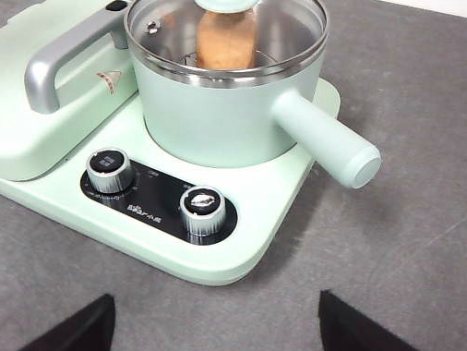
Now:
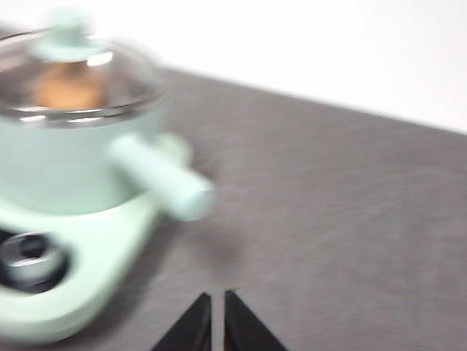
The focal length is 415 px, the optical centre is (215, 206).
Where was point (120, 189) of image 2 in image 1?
[276, 143]
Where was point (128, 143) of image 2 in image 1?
[292, 98]
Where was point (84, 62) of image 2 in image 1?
[246, 10]
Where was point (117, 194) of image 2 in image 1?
[274, 148]
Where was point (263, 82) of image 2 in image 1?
[424, 3]
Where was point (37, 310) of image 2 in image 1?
[207, 263]
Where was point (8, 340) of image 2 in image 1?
[175, 280]
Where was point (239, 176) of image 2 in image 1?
[394, 122]
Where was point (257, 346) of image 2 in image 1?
on the gripper
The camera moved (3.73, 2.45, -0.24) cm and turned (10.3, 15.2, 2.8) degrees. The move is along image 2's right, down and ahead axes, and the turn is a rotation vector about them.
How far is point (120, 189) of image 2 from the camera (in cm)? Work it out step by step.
Same point in image 1: (276, 143)
Lens distortion: small
Without the rotation = (276, 143) rotated by (-10.3, -15.2, -2.8) degrees = (164, 218)
Parallax in x = 164 - 120 = 44 px
Pixels from centre = 164 - 215 = -51 px
Depth = (focal length · move right - pixels from centre · move ahead) / parallax = (415 · 3.73 - (-51) · (-0.24)) / 44 = (1547.95 - 12.24) / 44 = 1535.71 / 44 = 34.9 cm
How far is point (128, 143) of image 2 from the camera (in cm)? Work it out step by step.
Same point in image 1: (292, 98)
Lens distortion: small
Without the rotation = (292, 98) rotated by (-10.3, -15.2, -2.8) degrees = (177, 175)
Parallax in x = 177 - 128 = 49 px
Pixels from centre = 177 - 215 = -38 px
Depth = (focal length · move right - pixels from centre · move ahead) / parallax = (415 · 3.73 - (-38) · (-0.24)) / 49 = (1547.95 - 9.12) / 49 = 1538.83 / 49 = 31.4 cm
